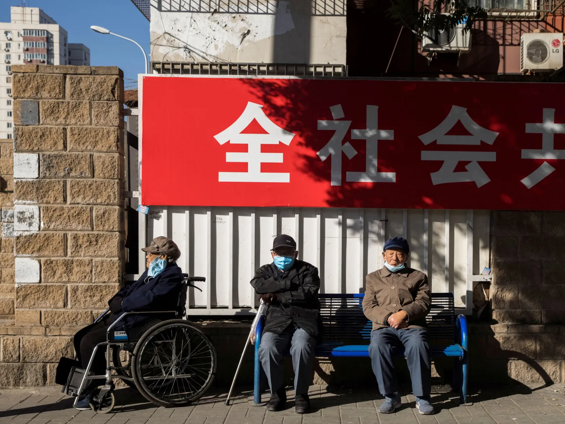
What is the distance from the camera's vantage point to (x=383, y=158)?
572 cm

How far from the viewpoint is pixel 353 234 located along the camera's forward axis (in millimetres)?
5824

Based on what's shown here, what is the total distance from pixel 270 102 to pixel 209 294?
6.50 ft

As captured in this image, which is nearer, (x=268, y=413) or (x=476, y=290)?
(x=268, y=413)

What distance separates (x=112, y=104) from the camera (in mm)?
5672

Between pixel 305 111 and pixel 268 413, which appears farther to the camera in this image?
pixel 305 111

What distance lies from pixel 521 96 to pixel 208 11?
161 inches

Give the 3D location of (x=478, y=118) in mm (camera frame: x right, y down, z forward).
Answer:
(1932, -921, 5731)

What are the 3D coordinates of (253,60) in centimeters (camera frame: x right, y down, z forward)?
(-38, -198, 765)

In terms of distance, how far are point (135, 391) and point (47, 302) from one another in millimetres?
1219

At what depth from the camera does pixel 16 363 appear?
18.2 ft

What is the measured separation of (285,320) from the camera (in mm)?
5063

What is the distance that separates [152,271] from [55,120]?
70.9 inches

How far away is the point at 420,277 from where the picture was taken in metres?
5.14

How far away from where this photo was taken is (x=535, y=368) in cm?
562

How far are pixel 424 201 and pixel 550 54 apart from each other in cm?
573

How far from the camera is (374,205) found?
5.73 m

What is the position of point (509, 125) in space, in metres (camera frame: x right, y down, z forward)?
(2.23, -0.85, 5.72)

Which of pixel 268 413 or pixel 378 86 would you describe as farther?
pixel 378 86

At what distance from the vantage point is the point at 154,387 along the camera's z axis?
5002 millimetres

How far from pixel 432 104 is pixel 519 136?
0.91 m
